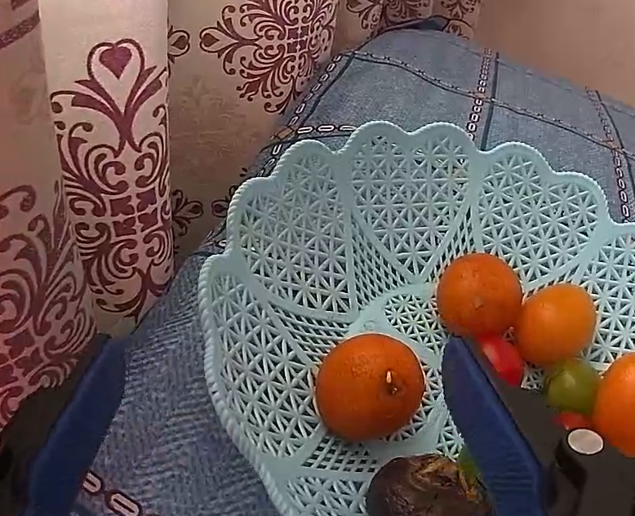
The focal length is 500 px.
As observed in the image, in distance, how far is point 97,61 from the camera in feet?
0.483

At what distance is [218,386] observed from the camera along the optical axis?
0.428 ft

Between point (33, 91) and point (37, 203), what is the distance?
0.104 feet

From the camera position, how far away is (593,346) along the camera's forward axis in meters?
0.214

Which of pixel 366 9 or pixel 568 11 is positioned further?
pixel 568 11

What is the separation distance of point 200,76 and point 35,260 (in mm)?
261

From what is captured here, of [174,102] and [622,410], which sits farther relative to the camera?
[174,102]

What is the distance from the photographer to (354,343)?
0.173m

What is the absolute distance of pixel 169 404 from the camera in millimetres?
176

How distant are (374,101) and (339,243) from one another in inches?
6.53

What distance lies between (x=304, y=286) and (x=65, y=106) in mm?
117

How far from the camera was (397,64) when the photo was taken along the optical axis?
0.399 meters

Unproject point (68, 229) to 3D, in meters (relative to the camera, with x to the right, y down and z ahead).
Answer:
(-0.077, -0.008, 0.143)

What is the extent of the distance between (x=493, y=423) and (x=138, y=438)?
12.8cm

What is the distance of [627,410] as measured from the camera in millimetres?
153

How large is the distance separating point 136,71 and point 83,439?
0.125 meters

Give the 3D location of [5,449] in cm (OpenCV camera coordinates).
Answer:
(-5.1, 3.4, 6.9)

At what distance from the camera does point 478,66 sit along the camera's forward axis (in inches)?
17.62

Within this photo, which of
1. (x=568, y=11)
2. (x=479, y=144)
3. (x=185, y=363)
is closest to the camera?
(x=185, y=363)

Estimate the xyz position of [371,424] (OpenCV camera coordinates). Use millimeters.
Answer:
(19, 56, 164)

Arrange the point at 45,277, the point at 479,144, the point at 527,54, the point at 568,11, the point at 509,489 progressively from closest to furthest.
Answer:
the point at 509,489, the point at 45,277, the point at 479,144, the point at 568,11, the point at 527,54

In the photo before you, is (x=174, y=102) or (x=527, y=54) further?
(x=527, y=54)

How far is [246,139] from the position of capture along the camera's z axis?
386mm
